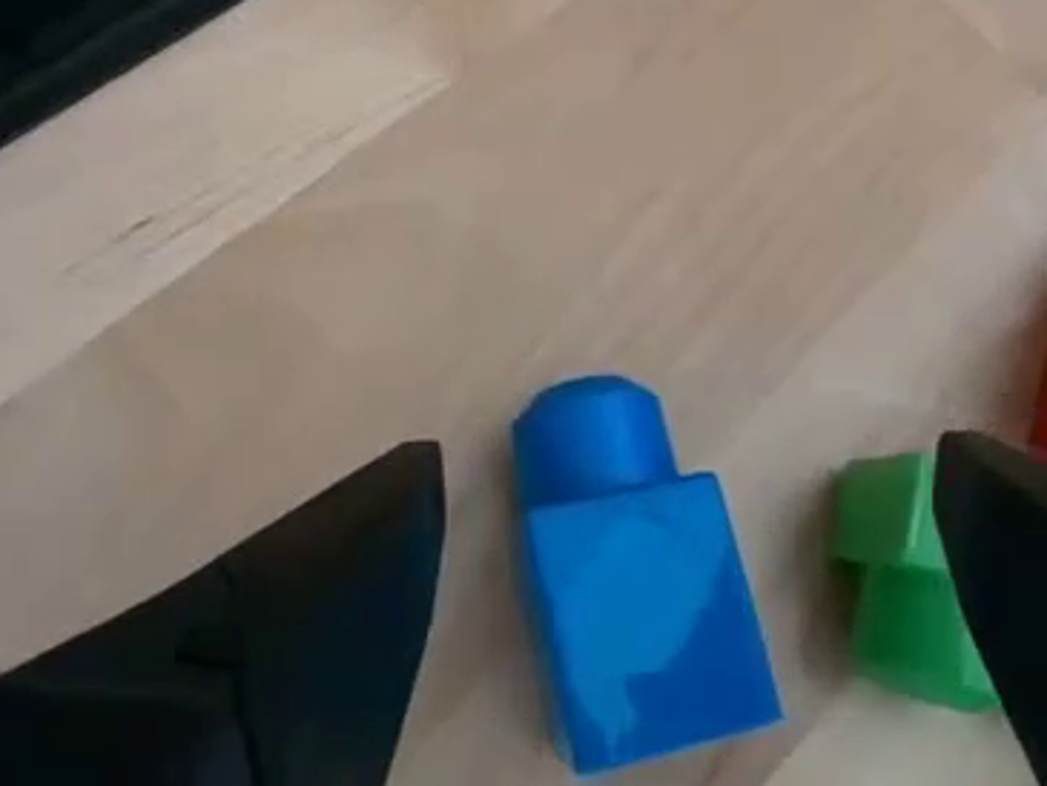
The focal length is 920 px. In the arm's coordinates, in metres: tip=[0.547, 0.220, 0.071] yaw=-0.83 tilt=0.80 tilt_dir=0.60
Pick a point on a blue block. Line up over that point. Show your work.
Blue block: pixel (641, 575)
Spot straight below the gripper: (622, 541)
Offset right in the image ≈ 0.003 m
Offset up in the image ≈ -0.006 m
Image right, in the arm's axes = (cos(yaw), sin(yaw)) = (cos(-0.83), sin(-0.83)) = (0.675, -0.738)
Image up, in the arm's axes = (-sin(yaw), cos(yaw)) = (0.738, 0.675)
Move = offset right · image right + offset up · image up = 0.003 · (0.675, -0.738) + (-0.006) · (0.738, 0.675) = (-0.002, -0.006) m
Target = tip + move = (0.547, 0.220) + (-0.002, -0.006) = (0.545, 0.214) m
Length of the move = √((-0.002)² + (-0.006)²) = 0.006 m
Lined up to begin with (within 0.02 m)? 0.006 < 0.02, so yes
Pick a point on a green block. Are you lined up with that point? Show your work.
Green block: pixel (916, 575)
Spot straight below the gripper: (622, 541)
Offset right in the image ≈ 0.051 m
Offset up in the image ≈ -0.003 m
Image right, in the arm's axes = (cos(yaw), sin(yaw)) = (cos(-0.83), sin(-0.83)) = (0.675, -0.738)
Image up, in the arm's axes = (-sin(yaw), cos(yaw)) = (0.738, 0.675)
Move = offset right · image right + offset up · image up = 0.051 · (0.675, -0.738) + (-0.003) · (0.738, 0.675) = (0.032, -0.040) m
Target = tip + move = (0.547, 0.220) + (0.032, -0.040) = (0.579, 0.180) m
Length of the move = √(0.032² + (-0.040)²) = 0.051 m
Lined up (within 0.02 m)? 0.051 ≥ 0.02, so no
